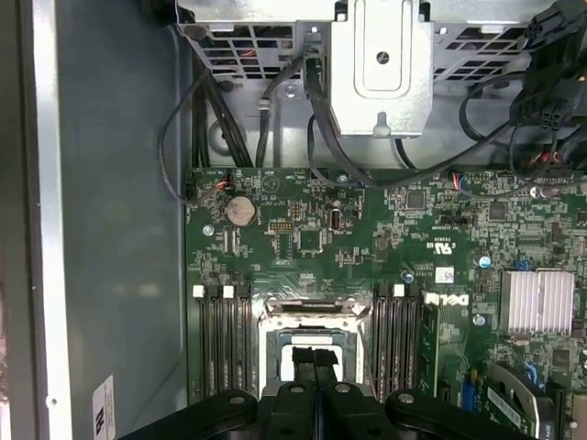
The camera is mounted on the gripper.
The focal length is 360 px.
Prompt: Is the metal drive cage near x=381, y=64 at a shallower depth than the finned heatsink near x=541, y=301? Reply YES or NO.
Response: YES

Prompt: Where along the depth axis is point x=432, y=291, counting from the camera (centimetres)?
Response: Around 26.3 centimetres.

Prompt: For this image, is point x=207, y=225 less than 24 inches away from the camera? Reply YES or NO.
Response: YES

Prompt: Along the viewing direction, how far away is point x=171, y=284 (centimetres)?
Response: Looks like 24.3 centimetres.

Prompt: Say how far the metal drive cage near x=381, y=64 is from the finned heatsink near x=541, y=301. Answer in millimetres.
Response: ~204 millimetres

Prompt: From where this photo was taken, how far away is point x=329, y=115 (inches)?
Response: Somewhere near 7.1 inches.

